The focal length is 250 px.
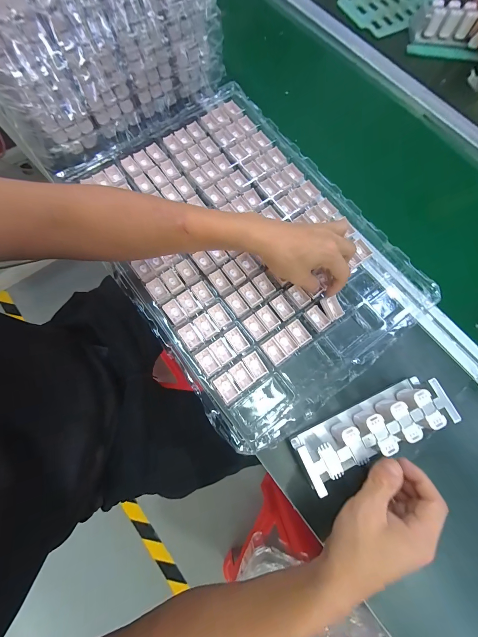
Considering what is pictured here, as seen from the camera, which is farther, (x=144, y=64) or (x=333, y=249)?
(x=144, y=64)

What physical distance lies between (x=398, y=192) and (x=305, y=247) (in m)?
0.824

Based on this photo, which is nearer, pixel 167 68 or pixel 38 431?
pixel 38 431

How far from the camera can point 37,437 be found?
237 millimetres

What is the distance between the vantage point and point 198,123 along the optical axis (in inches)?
17.09

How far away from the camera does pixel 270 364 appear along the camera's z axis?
33.0cm

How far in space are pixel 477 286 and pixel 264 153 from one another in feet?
3.116

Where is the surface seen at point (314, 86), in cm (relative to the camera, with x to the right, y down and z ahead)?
(18.9, -58.5, 62.2)

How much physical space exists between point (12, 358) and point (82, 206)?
0.166 metres

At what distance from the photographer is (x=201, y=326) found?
35.3 cm

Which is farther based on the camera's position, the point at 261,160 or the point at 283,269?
the point at 261,160

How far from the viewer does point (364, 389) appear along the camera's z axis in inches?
13.38

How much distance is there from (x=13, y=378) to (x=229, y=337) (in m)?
0.233

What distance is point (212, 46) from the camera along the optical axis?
1.389ft

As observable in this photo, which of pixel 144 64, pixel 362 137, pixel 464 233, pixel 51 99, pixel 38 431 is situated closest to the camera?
pixel 38 431

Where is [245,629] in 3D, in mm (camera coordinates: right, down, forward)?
(6, 291, 231)

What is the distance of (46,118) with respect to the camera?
1.163ft

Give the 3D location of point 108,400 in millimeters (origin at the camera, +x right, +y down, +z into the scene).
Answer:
(-199, 126, 378)

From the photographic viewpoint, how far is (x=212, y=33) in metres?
0.411

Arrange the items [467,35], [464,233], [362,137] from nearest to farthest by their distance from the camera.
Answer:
[467,35] < [362,137] < [464,233]

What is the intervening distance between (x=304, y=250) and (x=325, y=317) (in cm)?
11.6

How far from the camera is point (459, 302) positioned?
921 millimetres

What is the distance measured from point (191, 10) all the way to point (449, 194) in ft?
2.938
